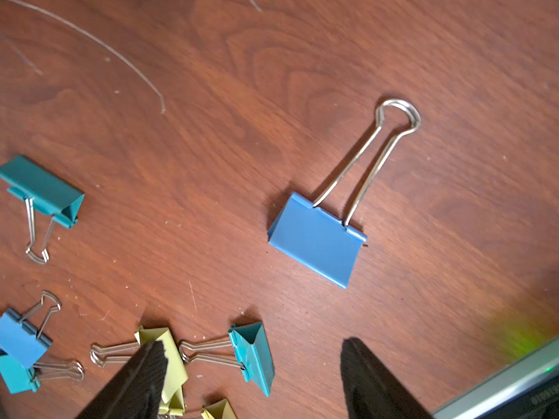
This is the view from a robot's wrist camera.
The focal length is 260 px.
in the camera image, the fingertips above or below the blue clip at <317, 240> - Below.
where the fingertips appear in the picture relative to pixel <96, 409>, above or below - Above.
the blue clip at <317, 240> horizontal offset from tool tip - Right 3 centimeters.
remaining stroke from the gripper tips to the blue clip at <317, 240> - 6 centimeters.
